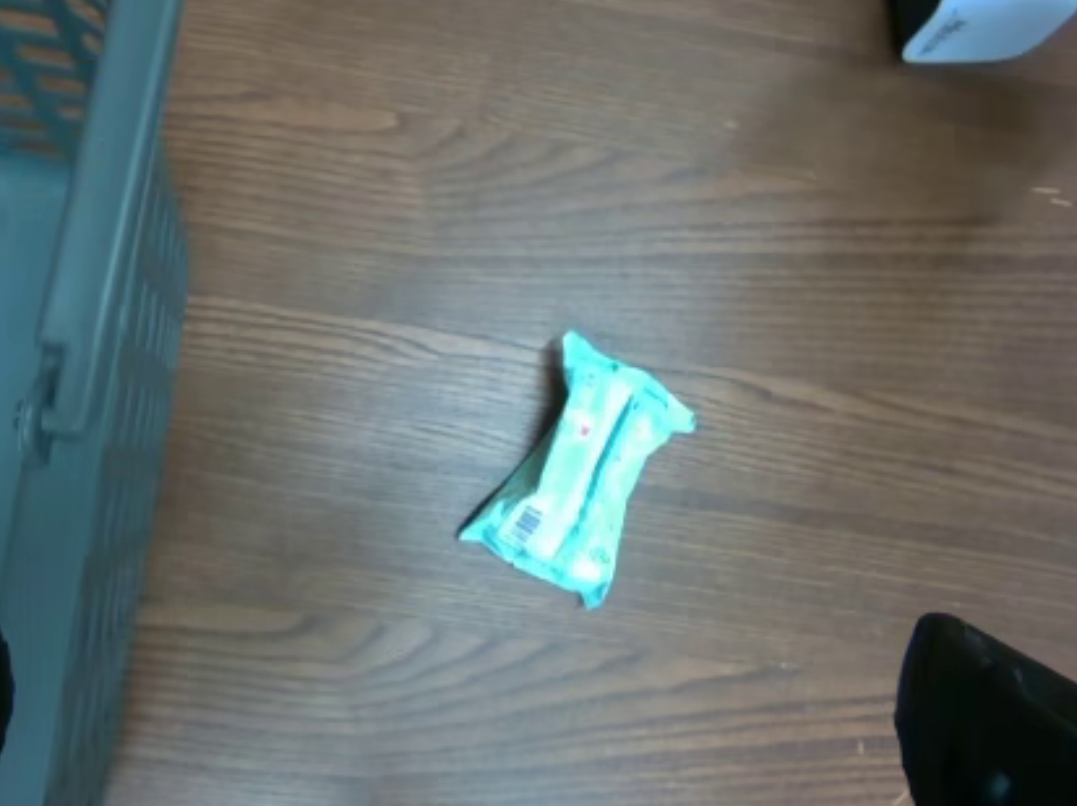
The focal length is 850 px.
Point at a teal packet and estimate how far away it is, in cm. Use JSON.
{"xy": [551, 517], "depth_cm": 44.2}
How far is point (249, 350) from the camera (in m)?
0.466
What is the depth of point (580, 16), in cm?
51.1
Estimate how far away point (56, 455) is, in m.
0.205
